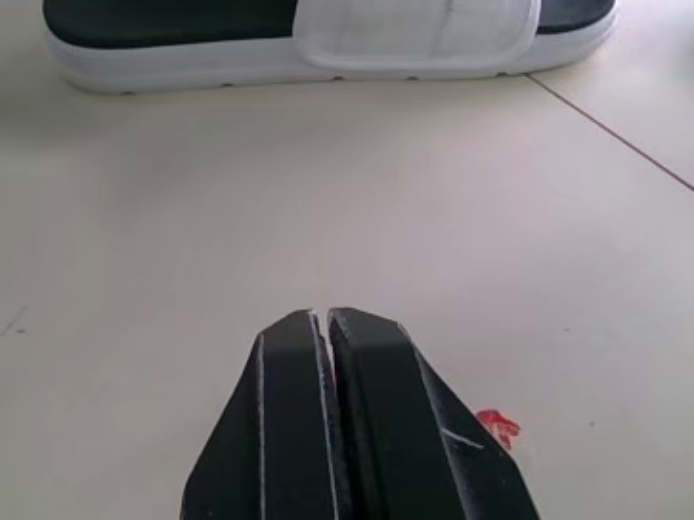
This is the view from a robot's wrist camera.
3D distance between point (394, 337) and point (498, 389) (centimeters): 17.4
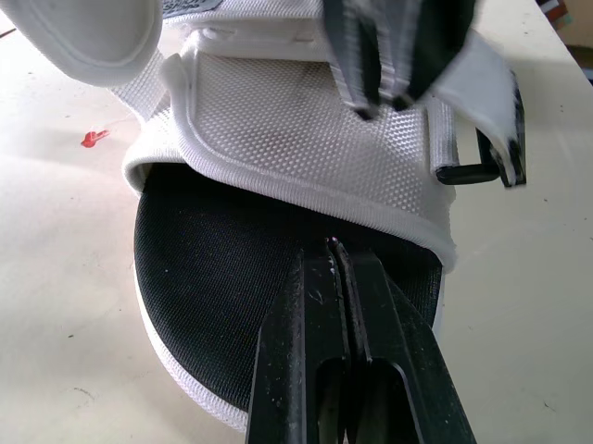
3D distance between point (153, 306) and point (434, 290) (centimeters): 8.4
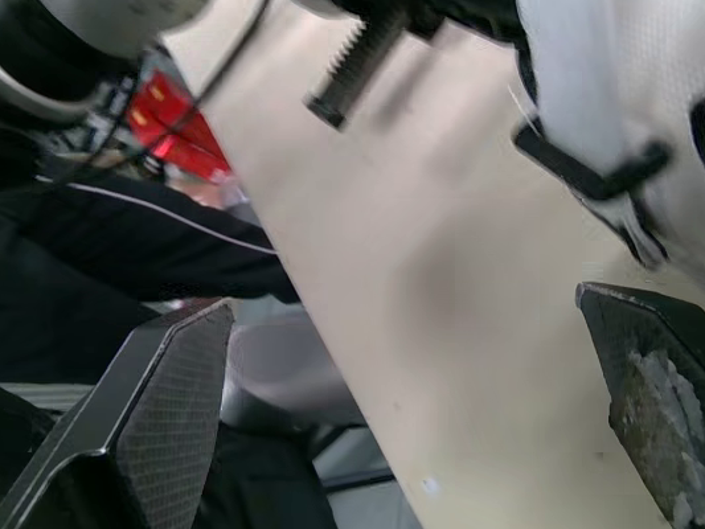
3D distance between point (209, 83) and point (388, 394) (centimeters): 23.3
